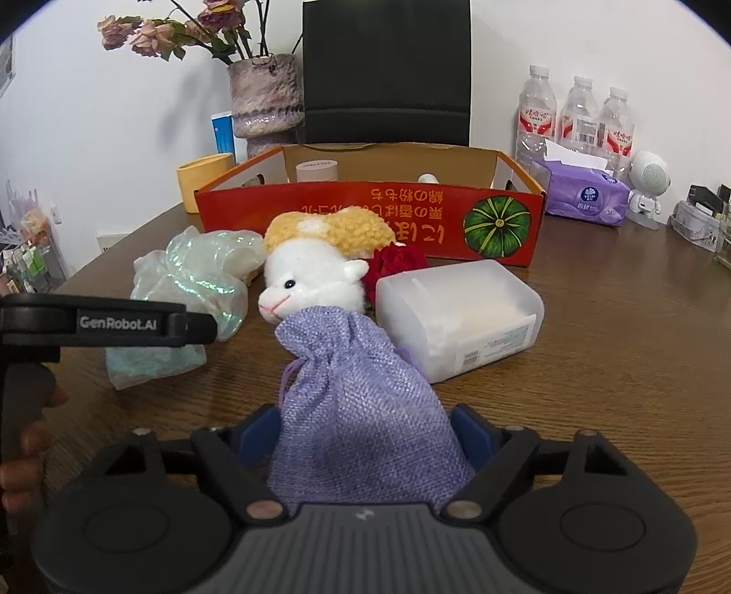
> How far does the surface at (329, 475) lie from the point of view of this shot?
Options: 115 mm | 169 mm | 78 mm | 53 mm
115 mm
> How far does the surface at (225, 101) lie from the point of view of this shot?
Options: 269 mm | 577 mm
577 mm
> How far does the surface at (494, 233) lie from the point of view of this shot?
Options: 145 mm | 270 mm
270 mm
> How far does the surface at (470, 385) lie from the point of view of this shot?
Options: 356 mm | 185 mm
185 mm
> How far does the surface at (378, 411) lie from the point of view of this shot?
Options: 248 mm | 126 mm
126 mm
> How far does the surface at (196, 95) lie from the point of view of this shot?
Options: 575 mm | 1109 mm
575 mm
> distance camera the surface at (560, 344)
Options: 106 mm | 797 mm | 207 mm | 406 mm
207 mm
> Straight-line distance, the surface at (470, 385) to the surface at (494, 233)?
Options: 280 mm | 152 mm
152 mm
